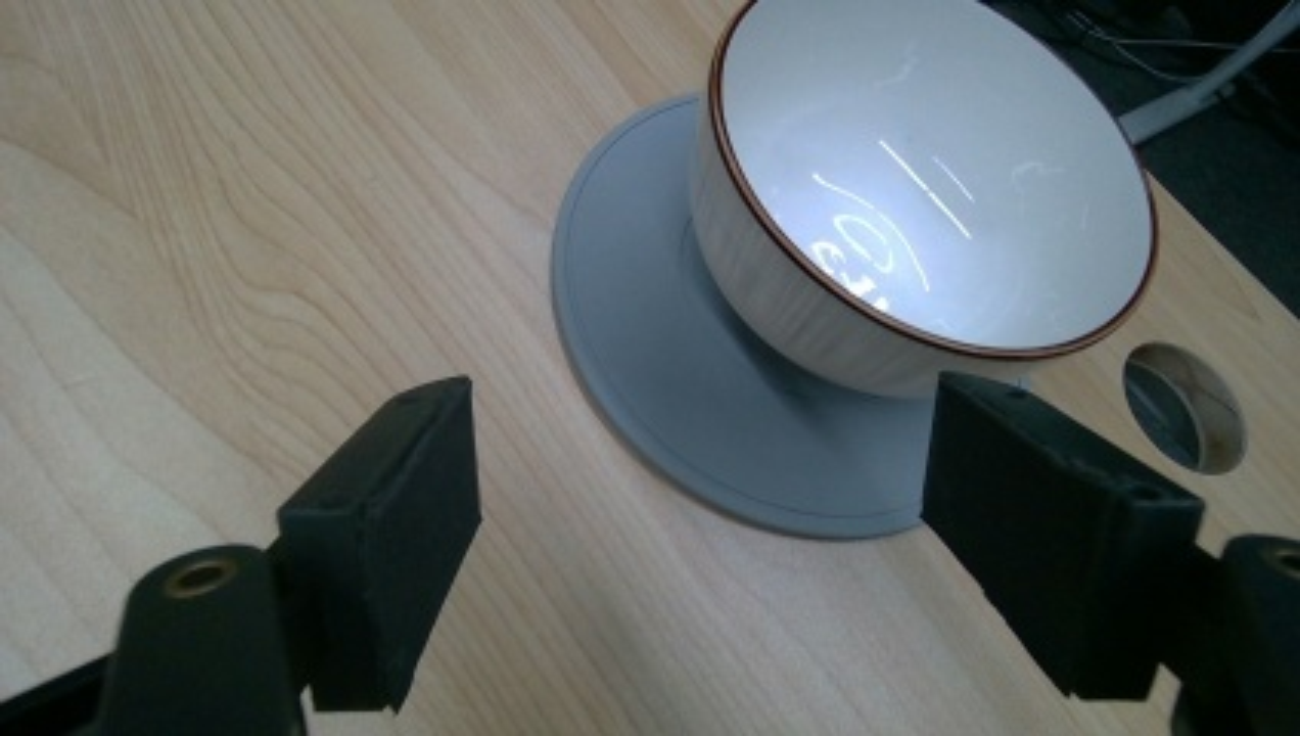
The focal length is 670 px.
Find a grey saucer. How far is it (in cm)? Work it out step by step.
Position in the image: (792, 452)
Edges: (583, 170), (863, 534)
Size in pixels = sqrt((863 - 583)^2 + (534 - 170)^2) = 459 px
Actual size: about 13.8 cm
Distance from the camera = focal length * actual size / size in pixels = 670 * 13.8 / 459 = 20.1 cm
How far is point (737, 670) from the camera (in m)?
0.17
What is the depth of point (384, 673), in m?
0.07
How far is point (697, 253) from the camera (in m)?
0.21
